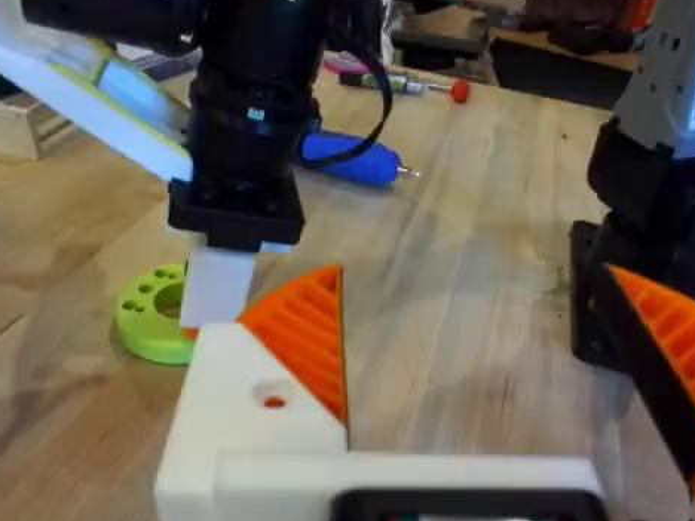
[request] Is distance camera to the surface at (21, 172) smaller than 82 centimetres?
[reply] yes
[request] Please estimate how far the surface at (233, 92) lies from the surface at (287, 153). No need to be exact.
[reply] I get 4 centimetres.
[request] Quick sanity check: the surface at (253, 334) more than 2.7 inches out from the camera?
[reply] yes
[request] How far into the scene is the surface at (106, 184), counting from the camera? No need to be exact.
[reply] 53 centimetres, roughly.
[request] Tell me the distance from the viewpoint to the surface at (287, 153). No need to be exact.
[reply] Approximately 27 centimetres.
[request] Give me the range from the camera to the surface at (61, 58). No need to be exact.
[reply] Roughly 24 centimetres.
